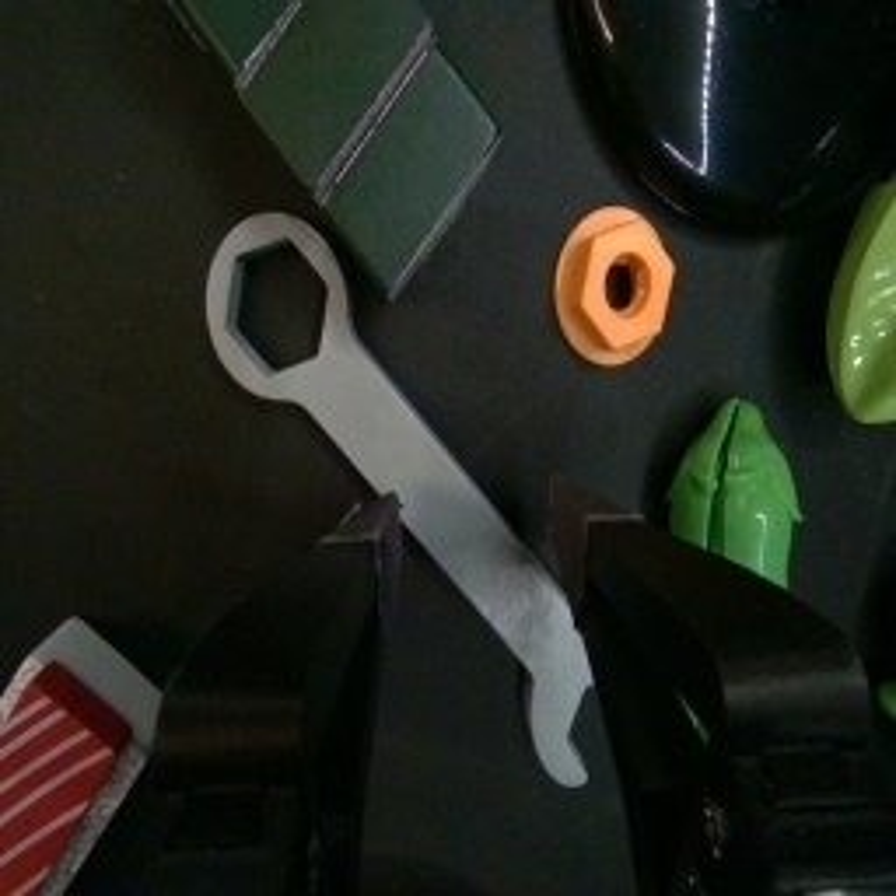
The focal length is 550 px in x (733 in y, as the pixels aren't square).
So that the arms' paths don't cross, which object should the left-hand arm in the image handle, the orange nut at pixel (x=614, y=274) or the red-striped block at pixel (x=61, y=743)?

the red-striped block

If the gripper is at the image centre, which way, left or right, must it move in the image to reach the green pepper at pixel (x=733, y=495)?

right

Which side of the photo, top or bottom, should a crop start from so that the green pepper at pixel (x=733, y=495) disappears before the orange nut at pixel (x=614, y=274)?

bottom

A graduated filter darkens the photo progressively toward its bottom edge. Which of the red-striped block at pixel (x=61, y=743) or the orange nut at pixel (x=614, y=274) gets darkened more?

the red-striped block

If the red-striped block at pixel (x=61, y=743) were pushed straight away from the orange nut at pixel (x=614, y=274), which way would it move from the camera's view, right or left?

left

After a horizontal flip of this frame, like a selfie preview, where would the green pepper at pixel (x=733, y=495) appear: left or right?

left

